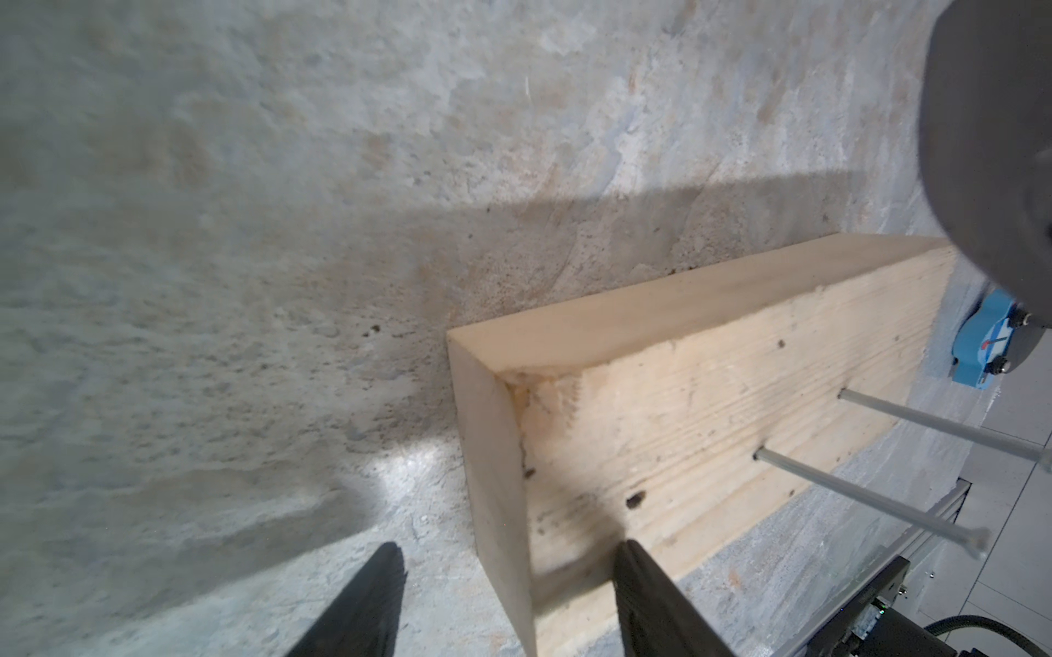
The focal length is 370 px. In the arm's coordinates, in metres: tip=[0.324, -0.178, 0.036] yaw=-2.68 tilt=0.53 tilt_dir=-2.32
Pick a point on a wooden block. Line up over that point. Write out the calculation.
Wooden block: pixel (626, 393)
Where the gripper would land: (510, 552)
Error right in the image ≈ 0.018 m
Error up in the image ≈ 0.045 m
Image right, in the arm's axes = (cos(yaw), sin(yaw)) = (cos(-2.68), sin(-2.68)) = (-0.895, -0.445)
Image up, in the arm's axes = (-sin(yaw), cos(yaw)) = (0.445, -0.895)
Move = error right × image right + error up × image up = 0.018 × (-0.895, -0.445) + 0.045 × (0.445, -0.895) = (0.004, -0.048) m
New position = tip + move = (0.324, -0.178) + (0.004, -0.048) = (0.328, -0.226) m
Length of the move = √(0.004² + (-0.048)²) = 0.048 m
Lined up before moving (within 0.02 m)? 0.048 ≥ 0.02, so no
